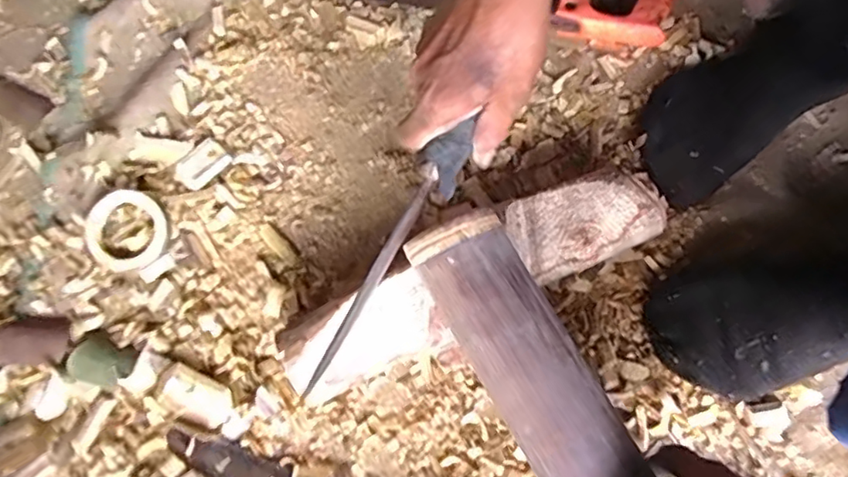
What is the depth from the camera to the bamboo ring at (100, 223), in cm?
53.3
